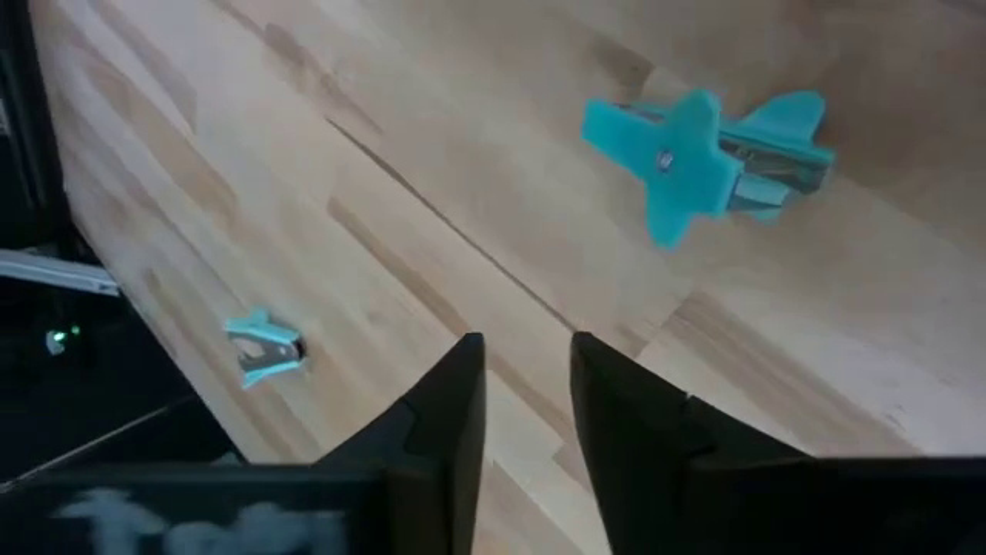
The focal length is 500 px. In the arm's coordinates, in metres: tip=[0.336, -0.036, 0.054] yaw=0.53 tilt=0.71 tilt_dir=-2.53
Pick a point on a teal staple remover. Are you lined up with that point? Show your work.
Teal staple remover: pixel (709, 147)
Going straight down, the gripper lands at: (658, 277)
Error right in the picture ≈ 0.021 m
Error up in the picture ≈ 0.046 m
Picture right, in the arm's axes = (cos(yaw), sin(yaw)) = (cos(0.53), sin(0.53)) = (0.863, 0.506)
Picture up, in the arm's axes = (-sin(yaw), cos(yaw)) = (-0.506, 0.863)
Move = error right × picture right + error up × picture up = 0.021 × (0.863, 0.506) + 0.046 × (-0.506, 0.863) = (-0.005, 0.050) m
Goal = tip + move = (0.336, -0.036) + (-0.005, 0.050) = (0.331, 0.014) m
Distance to move = √((-0.005)² + 0.050²) = 0.050 m
Lined up (within 0.02 m)? 0.050 ≥ 0.02, so no
